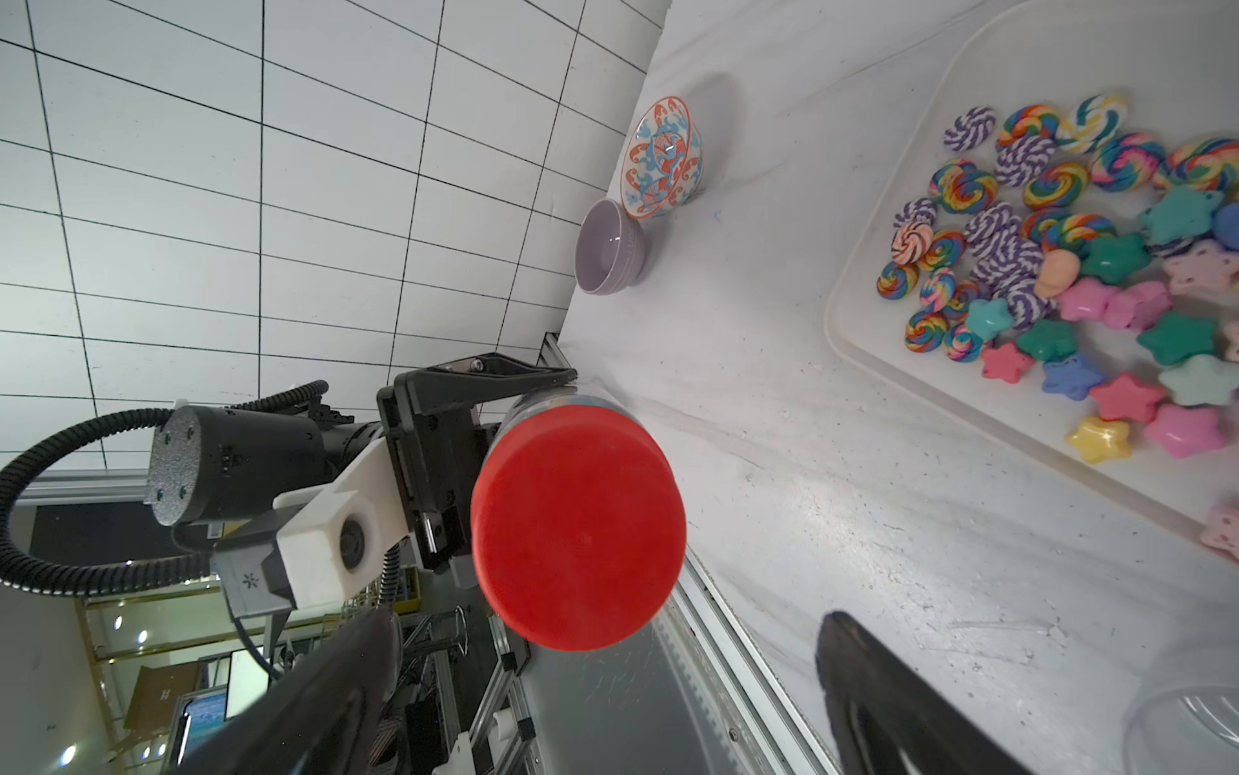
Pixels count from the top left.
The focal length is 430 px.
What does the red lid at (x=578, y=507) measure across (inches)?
Around 2.4 in, I'd say.
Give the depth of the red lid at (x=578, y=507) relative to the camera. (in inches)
4.8 in.
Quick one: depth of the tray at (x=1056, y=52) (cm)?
25.4 cm or so.
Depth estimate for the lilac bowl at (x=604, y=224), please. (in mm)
583 mm, roughly.
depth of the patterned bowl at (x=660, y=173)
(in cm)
54.1 cm, roughly.
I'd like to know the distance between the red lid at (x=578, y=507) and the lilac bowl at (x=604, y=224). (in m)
It's about 0.517 m.
